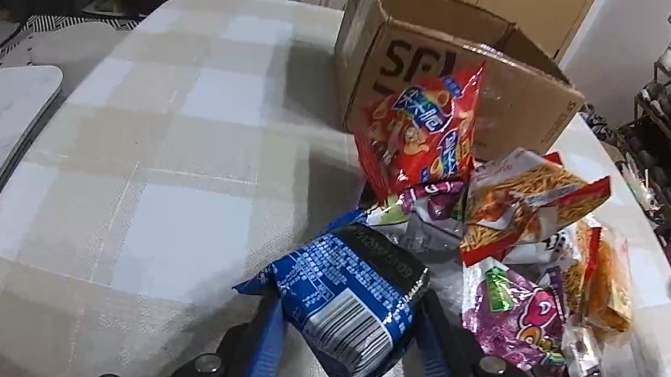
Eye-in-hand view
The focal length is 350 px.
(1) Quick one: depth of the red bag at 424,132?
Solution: 20.3 cm.
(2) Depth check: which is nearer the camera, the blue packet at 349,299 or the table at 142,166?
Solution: The blue packet.
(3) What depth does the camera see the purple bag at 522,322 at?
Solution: 17.7 cm.
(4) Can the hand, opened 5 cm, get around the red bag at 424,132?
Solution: No.
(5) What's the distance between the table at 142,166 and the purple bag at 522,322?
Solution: 27.9 cm.
